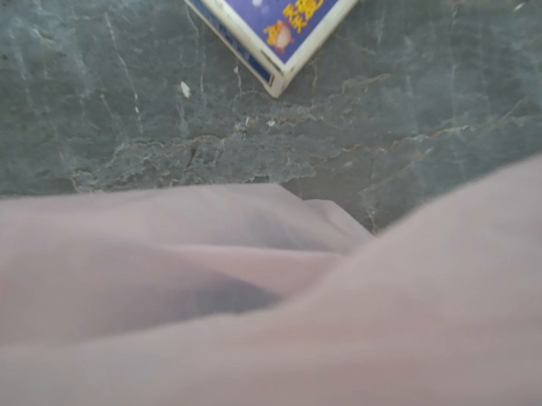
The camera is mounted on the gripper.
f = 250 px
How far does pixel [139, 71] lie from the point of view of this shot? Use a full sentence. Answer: The estimated depth of pixel [139, 71] from the camera is 9.6cm.
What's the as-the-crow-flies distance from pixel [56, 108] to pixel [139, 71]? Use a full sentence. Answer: The distance from pixel [56, 108] to pixel [139, 71] is 3.5cm.
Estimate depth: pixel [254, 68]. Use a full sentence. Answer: By my estimate, pixel [254, 68] is 9.4cm from the camera.
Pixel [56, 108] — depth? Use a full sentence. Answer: Seen from the camera, pixel [56, 108] lies at a depth of 9.4cm.
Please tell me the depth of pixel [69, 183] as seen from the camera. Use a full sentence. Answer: Pixel [69, 183] is at a depth of 9.7cm.
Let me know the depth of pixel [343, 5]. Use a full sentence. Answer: In camera coordinates, pixel [343, 5] has a depth of 8.4cm.
